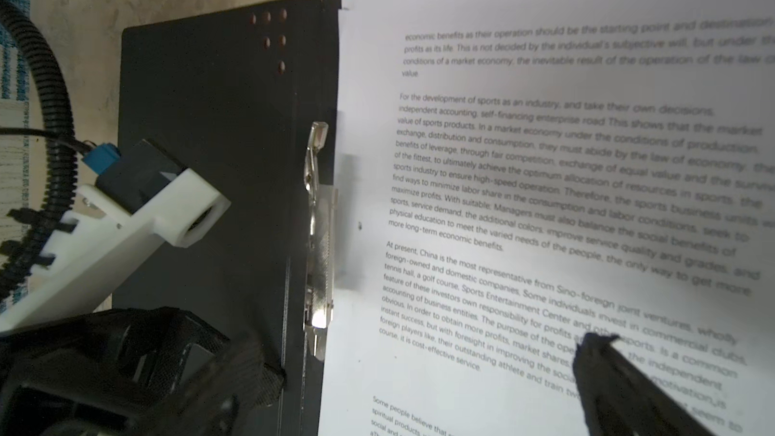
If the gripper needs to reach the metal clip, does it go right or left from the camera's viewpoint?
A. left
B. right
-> A
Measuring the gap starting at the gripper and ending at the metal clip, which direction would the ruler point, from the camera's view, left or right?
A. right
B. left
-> B
